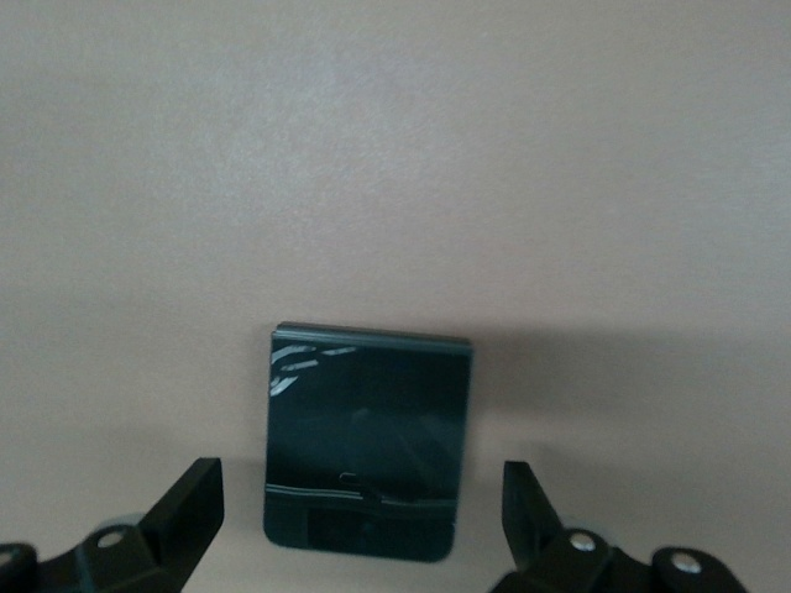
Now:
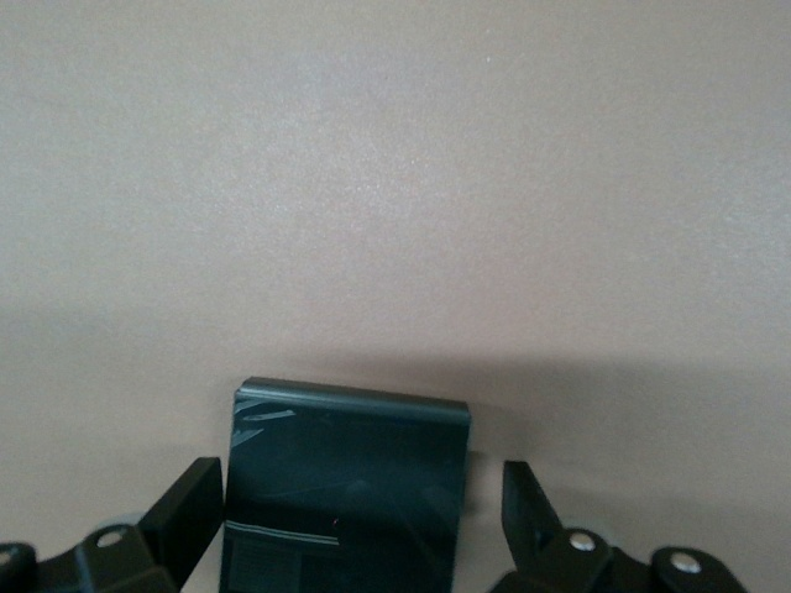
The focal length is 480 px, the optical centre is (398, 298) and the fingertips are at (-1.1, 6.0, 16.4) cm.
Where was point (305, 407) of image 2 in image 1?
[333, 344]
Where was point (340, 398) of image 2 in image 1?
[362, 337]
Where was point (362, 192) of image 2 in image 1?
[375, 157]
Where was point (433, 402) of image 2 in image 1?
[441, 339]
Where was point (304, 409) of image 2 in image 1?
[332, 346]
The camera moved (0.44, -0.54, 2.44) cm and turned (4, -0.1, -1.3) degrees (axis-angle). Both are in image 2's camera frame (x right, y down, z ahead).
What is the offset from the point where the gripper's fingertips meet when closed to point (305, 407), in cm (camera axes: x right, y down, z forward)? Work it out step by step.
Same point in image 1: (333, 344)
Lens distortion: small
With the camera's turn undone = (333, 344) rotated by (-4, 0.1, 1.3) degrees = (332, 377)
Disparity in y = 377 − 407 = -30 px
Pixels from centre = 377 − 298 = 79 px
Depth = (focal length × move down − pixels from centre × move ahead) ÷ disparity = (480 × (-0.54) − 79 × 2.44) ÷ (-30) = (-259.2 − 192.76) ÷ (-30) = -451.96 ÷ (-30) = 15.1 cm
Right of the camera = (x − centre x) × depth ÷ focal length = (305 − 398) × 15.1 ÷ 480 = -2.9 cm
Down from the camera = (y − centre y) × depth ÷ focal length = (407 − 298) × 15.1 ÷ 480 = 3.4 cm
From the fingertips = (right, down, depth) − fingertips = (-2.9, 3.4, 15.1) − (-1.1, 6.0, 16.4) = (-1.8, -2.6, -1.3) cm
Would closing now pinch that exact spot? no
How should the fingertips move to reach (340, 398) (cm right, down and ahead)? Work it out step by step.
Same point in image 1: (362, 337)
Lens distortion: small
With the camera's turn undone = (362, 337) rotated by (-4, 0.1, 1.3) degrees = (361, 370)
Disparity in y = 370 − 398 = -28 px
Pixels from centre = 370 − 298 = 72 px
Depth = (focal length × move down − pixels from centre × move ahead) ÷ disparity = (480 × (-0.54) − 72 × 2.44) ÷ (-28) = (-259.2 − 175.68) ÷ (-28) = -434.88 ÷ (-28) = 15.5 cm
Right of the camera = (x − centre x) × depth ÷ focal length = (340 − 398) × 15.5 ÷ 480 = -1.9 cm
Down from the camera = (y − centre y) × depth ÷ focal length = (398 − 298) × 15.5 ÷ 480 = 3.2 cm
From the fingertips = (right, down, depth) − fingertips = (-1.9, 3.2, 15.5) − (-1.1, 6.0, 16.4) = (-0.8, -2.8, -0.9) cm
Would closing now pinch that exact spot? no
